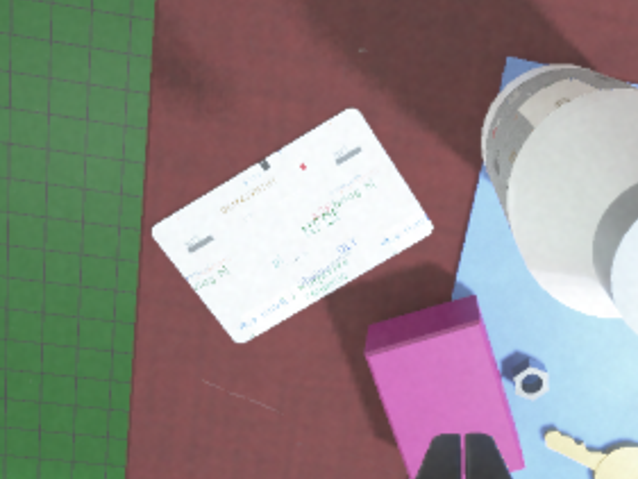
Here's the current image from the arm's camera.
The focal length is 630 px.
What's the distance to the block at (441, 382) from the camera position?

Close to 8.9 inches.

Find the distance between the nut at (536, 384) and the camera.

Its depth is about 9.5 inches.

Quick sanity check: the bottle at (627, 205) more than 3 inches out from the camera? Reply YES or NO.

YES

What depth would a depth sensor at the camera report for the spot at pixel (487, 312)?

Somewhere near 9.3 inches.

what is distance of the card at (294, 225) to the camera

Roughly 9.4 inches from the viewpoint.

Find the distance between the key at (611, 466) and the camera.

It's roughly 9.8 inches from the lens.

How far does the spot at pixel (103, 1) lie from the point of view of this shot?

Around 38.6 inches.

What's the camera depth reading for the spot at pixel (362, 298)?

Around 9.6 inches.

